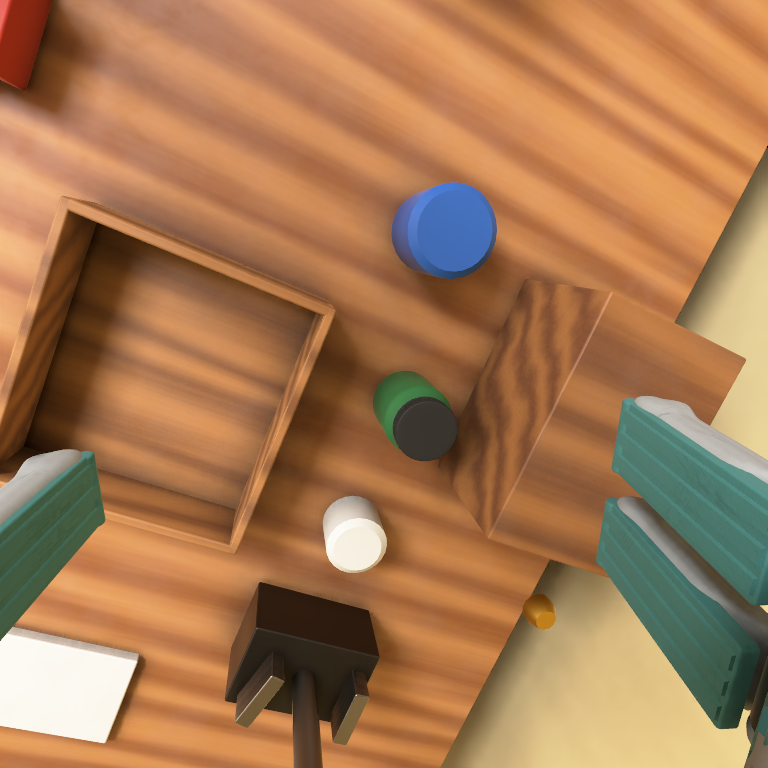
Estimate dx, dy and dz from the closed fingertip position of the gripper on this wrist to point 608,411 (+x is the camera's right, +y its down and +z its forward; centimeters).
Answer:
(17.0, -0.4, 26.6)

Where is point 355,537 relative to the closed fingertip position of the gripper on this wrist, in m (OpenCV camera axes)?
(-0.020, 0.114, 0.355)

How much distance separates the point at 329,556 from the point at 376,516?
5.6cm

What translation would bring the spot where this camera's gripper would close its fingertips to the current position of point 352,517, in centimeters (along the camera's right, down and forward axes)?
(-2.3, 9.7, 35.9)

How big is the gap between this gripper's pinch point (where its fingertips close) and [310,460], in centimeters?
39.1

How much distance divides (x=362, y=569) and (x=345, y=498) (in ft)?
0.22

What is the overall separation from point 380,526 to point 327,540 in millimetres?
49

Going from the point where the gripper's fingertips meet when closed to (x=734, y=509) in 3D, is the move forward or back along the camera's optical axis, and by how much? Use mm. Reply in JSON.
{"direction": "back", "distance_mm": 41}

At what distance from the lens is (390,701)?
0.60m

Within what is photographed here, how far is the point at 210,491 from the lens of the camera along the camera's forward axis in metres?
0.49

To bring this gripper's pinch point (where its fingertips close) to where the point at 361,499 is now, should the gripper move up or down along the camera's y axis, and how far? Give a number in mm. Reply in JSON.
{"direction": "down", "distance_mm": 89}

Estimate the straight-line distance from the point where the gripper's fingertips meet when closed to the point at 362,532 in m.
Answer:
0.37

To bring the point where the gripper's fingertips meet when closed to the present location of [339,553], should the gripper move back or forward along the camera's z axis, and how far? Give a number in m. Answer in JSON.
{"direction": "forward", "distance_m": 0.357}

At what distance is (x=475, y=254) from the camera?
418mm

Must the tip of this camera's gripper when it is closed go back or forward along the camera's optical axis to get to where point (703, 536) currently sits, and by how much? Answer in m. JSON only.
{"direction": "back", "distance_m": 0.033}

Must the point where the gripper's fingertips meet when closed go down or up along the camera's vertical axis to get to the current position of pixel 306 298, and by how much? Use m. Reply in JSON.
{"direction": "up", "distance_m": 0.088}

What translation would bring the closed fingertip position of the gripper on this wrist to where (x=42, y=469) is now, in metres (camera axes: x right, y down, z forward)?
(-0.065, -0.006, -0.017)

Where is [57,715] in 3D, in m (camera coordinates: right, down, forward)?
(-0.313, 0.318, 0.517)

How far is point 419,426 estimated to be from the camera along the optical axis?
42.4 cm

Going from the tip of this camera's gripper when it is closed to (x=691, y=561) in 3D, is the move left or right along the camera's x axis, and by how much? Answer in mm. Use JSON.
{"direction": "right", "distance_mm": 67}
